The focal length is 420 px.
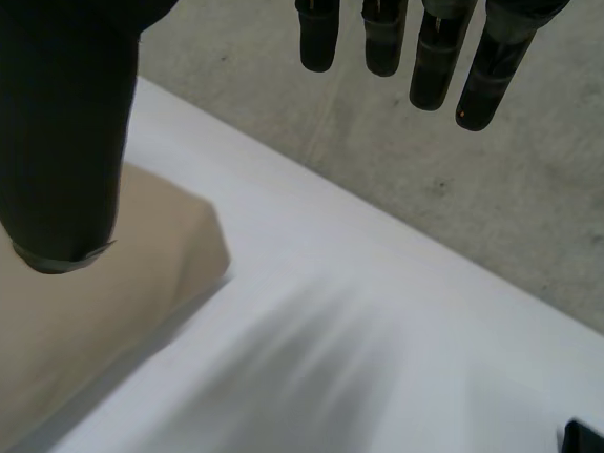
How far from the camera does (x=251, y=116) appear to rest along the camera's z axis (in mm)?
708

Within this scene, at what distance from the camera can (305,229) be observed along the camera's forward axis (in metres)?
0.466

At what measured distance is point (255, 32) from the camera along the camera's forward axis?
0.667 m

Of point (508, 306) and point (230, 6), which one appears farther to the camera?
point (230, 6)

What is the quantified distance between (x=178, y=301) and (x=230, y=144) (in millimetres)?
407

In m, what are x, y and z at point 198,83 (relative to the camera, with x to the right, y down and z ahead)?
(-0.188, -0.258, 0.743)

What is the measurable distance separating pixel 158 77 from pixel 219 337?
2.165 ft

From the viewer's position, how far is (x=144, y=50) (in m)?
0.784

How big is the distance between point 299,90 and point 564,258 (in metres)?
0.448

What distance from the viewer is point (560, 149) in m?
0.514

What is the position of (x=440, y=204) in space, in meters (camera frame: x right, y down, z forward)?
(0.200, -0.032, 0.597)

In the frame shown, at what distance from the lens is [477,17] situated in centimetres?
51.9

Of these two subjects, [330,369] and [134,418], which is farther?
[330,369]

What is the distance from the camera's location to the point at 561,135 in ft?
1.672

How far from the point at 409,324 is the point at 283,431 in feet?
0.595

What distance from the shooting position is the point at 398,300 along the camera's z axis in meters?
0.405

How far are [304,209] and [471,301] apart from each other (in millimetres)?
222

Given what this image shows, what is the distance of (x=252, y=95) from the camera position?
0.697 metres

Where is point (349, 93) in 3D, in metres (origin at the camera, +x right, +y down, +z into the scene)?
(0.071, -0.201, 0.621)

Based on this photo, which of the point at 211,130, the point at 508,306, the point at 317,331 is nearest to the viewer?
the point at 317,331

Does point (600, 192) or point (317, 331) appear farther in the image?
point (600, 192)

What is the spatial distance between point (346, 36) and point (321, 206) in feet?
0.851

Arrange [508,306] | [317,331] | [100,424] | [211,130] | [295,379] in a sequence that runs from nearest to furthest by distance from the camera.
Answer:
[100,424] → [295,379] → [317,331] → [508,306] → [211,130]
